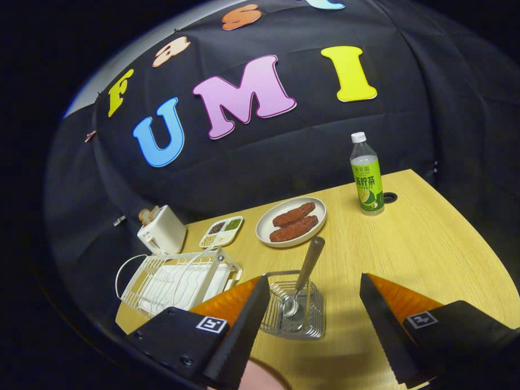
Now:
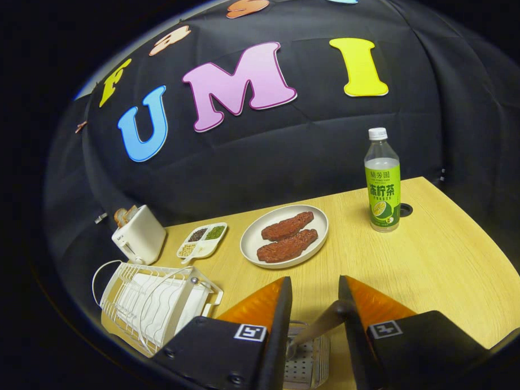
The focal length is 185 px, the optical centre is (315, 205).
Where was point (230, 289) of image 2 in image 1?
[248, 267]
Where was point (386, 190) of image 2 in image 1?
[368, 181]
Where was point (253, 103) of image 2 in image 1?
[259, 112]
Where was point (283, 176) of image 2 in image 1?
[289, 174]
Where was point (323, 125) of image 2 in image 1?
[320, 129]
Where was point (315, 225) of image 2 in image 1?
[316, 212]
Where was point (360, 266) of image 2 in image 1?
[351, 242]
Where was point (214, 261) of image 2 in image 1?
[233, 247]
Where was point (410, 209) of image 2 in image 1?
[395, 196]
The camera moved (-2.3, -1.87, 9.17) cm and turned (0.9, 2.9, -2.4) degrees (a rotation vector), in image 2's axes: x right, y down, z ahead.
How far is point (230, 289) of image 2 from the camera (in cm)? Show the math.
In image 1: (248, 267)
Lens distortion: too large to triangulate
Depth: about 29.5 cm
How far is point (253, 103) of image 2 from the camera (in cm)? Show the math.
In image 1: (259, 112)
Lens distortion: too large to triangulate
Depth: about 46.5 cm
